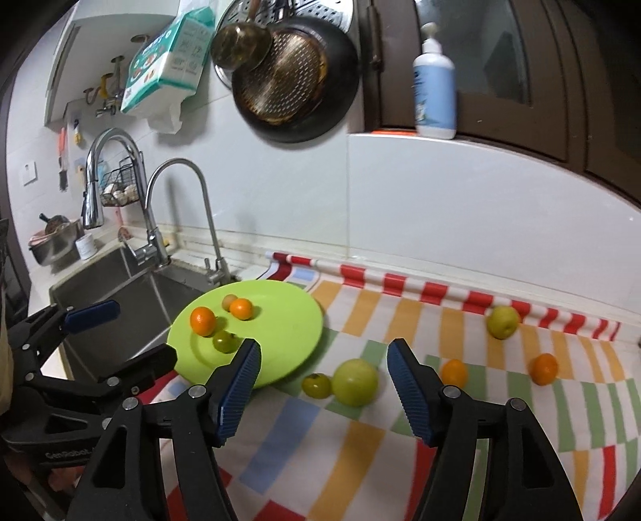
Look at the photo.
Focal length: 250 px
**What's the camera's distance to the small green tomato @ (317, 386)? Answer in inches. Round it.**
It's about 9 inches away.

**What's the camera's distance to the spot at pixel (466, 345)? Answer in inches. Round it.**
It's about 11 inches away.

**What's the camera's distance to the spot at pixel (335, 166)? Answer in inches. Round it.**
It's about 14 inches away.

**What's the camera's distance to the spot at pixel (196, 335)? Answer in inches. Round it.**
It's about 12 inches away.

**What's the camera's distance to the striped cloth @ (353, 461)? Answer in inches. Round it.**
It's about 7 inches away.

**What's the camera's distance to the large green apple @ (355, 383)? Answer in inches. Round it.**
It's about 8 inches away.

